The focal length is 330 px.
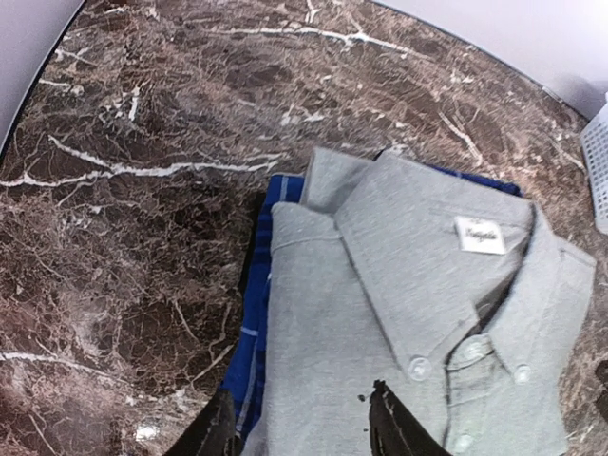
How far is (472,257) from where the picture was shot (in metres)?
0.16

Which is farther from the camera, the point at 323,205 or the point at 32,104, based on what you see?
the point at 32,104

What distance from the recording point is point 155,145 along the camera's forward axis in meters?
0.27

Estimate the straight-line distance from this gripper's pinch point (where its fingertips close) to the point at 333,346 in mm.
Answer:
53

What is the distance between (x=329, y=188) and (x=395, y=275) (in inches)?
2.29

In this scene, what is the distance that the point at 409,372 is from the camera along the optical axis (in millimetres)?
141

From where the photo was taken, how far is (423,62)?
362mm

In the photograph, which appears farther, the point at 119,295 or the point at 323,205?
the point at 119,295

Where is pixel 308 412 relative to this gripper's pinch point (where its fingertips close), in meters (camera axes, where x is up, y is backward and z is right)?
(-0.029, -0.039, 0.003)

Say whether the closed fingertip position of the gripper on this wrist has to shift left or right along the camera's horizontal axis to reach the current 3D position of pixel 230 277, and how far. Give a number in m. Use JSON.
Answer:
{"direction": "left", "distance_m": 0.055}

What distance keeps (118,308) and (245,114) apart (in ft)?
0.67

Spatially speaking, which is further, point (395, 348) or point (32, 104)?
point (32, 104)

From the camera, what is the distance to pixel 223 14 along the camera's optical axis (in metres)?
0.31

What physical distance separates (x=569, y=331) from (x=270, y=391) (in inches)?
9.39

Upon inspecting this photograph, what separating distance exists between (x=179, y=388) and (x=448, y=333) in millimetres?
202

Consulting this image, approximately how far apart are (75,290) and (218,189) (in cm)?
15.1

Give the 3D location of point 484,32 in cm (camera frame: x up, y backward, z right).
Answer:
(31.9, -40.2, 30.6)

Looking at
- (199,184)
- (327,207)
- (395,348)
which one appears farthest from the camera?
(199,184)

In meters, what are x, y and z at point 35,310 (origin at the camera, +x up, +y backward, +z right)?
(-0.069, -0.212, -0.223)

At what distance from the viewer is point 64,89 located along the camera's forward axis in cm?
25.6

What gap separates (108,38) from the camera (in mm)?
278

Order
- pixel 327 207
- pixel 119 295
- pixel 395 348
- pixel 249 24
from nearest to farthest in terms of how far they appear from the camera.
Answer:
pixel 395 348, pixel 327 207, pixel 119 295, pixel 249 24

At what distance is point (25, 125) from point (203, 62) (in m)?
0.20

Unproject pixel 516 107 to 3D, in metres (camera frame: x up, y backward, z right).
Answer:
(0.184, -0.394, 0.335)

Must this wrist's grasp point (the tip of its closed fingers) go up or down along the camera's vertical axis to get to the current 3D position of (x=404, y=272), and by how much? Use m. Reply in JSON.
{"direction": "up", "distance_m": 0.033}

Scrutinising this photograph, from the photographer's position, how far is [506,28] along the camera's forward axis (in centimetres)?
37.8

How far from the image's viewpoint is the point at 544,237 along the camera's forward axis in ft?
0.57
